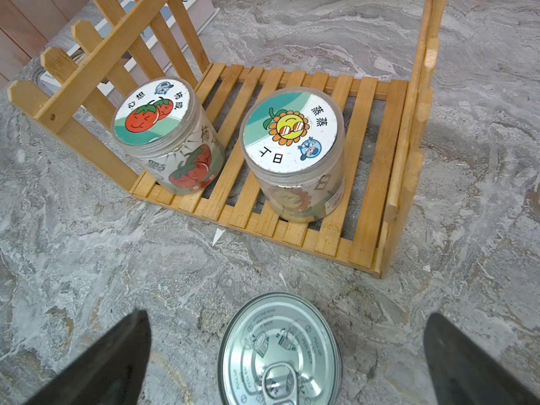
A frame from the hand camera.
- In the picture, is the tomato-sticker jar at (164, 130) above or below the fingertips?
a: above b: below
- a
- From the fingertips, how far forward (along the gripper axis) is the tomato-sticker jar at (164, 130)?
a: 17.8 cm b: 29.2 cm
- a
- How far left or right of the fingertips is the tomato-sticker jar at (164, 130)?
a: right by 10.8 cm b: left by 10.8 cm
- b
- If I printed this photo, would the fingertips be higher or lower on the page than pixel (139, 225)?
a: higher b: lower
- b
